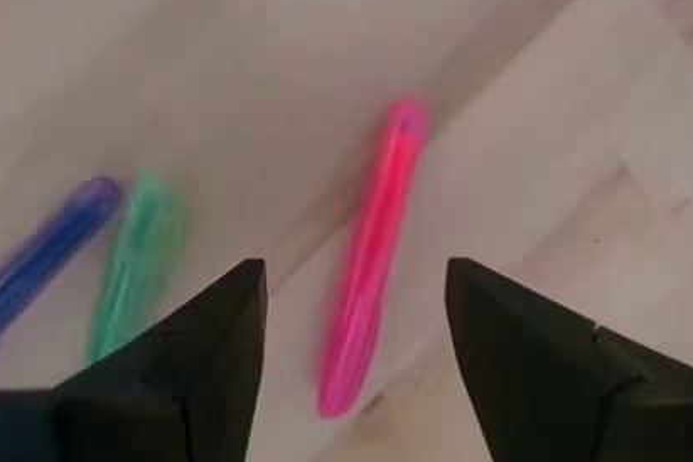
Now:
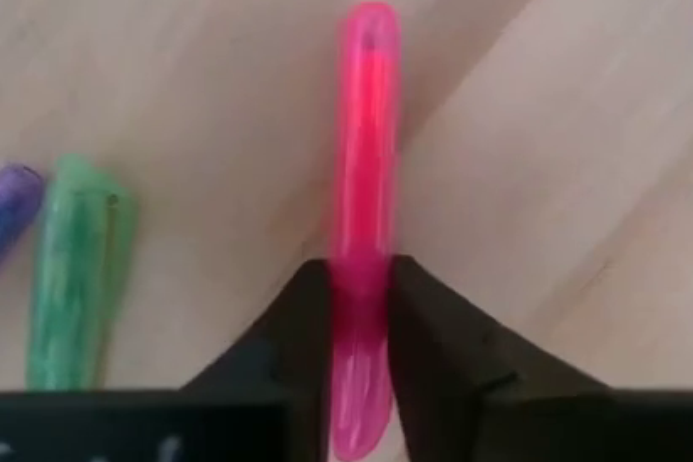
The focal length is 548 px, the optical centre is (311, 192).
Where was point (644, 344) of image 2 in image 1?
hidden
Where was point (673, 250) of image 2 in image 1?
[561, 277]
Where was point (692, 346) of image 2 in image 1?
hidden
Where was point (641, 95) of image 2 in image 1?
[547, 167]
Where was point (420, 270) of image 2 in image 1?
on the gripper
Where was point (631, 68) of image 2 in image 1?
[542, 148]
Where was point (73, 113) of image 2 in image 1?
[149, 141]
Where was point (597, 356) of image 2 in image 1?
hidden
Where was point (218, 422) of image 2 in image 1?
on the gripper
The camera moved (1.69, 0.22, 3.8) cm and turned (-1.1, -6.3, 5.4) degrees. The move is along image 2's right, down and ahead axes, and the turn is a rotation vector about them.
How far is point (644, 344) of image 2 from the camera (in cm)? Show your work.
Same point in image 1: hidden, so can't triangulate
Depth ~ 11.7 cm
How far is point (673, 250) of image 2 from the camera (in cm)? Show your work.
Same point in image 1: (561, 277)
Lens distortion: small
Corrected for the turn = (561, 277) rotated by (1.1, 6.3, -5.4) degrees = (644, 243)
Disparity in x = 644 - 673 = -29 px
Pixels from centre = 644 - 311 = 333 px
Depth = (focal length * move right - pixels from centre * move ahead) / disparity = (548 * 1.69 - 333 * 3.8) / (-29) = (926.12 - 1265.4) / (-29) = -339.28 / (-29) = 11.7 cm
